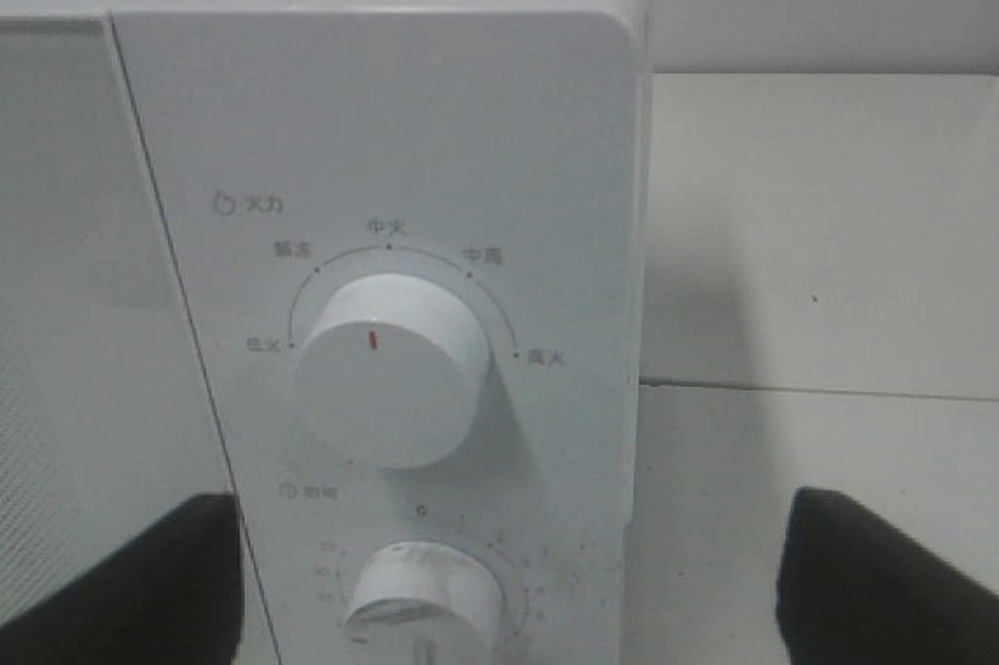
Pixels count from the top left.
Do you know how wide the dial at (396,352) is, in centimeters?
Something like 3.5 cm.
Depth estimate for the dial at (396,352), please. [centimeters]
Close to 16.3 cm.
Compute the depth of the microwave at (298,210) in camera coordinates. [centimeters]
Close to 17.0 cm.
